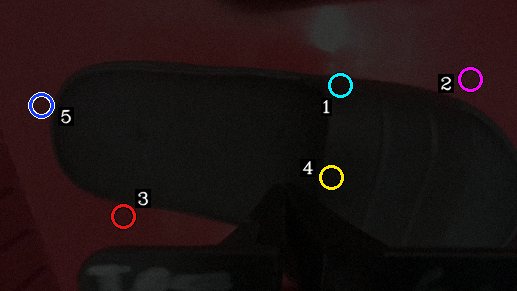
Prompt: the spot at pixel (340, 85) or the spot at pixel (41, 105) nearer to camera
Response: spot at pixel (340, 85)

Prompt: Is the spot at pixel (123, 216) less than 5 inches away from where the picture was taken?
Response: Nope.

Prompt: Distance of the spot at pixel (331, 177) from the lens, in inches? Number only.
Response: 5.1

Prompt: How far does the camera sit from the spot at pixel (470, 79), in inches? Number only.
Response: 5.6

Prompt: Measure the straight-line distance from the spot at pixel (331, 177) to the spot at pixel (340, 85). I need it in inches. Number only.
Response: 1.8

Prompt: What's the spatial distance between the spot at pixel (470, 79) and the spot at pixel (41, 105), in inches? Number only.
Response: 9.7

